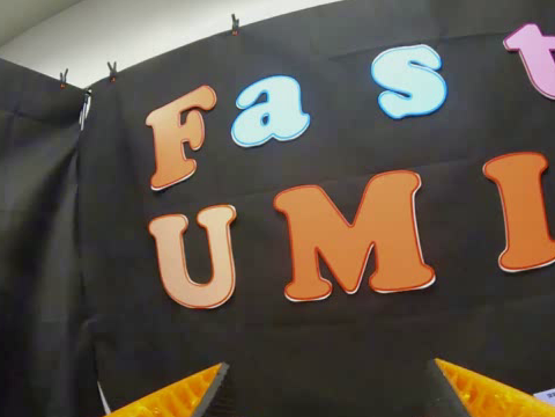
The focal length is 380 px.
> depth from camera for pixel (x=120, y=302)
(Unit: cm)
111.5 centimetres
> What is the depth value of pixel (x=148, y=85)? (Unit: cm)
136.8 centimetres
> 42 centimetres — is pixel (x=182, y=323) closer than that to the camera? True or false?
False
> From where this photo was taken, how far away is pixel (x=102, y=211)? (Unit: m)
1.239 metres
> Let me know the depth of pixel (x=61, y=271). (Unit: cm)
109.0 centimetres
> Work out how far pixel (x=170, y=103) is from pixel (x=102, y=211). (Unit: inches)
19.4 inches
